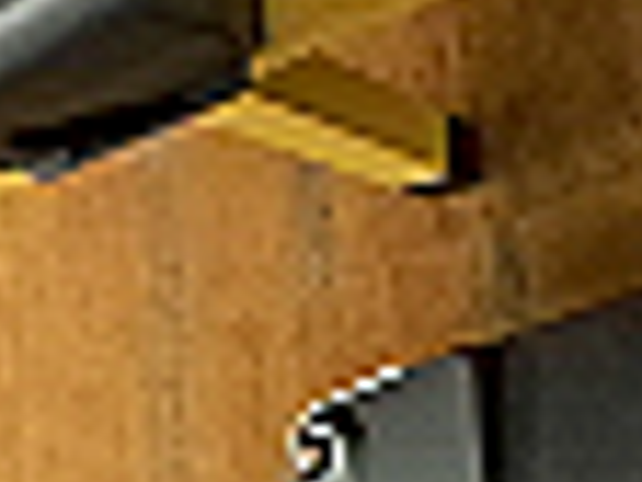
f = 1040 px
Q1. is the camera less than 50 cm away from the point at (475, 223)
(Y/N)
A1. N

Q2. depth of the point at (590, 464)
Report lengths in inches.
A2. About 28.3 in from the camera.

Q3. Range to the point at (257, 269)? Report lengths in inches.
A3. 58.6 in or so.

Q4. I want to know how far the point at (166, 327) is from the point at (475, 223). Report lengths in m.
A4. Looks like 0.598 m.

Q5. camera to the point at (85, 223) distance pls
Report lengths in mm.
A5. Approximately 1845 mm.

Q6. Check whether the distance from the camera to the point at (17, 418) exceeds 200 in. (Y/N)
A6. N

